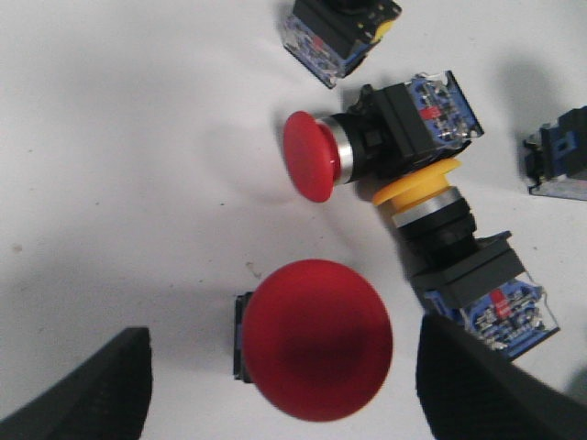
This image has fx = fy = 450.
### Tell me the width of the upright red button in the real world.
3.9 cm

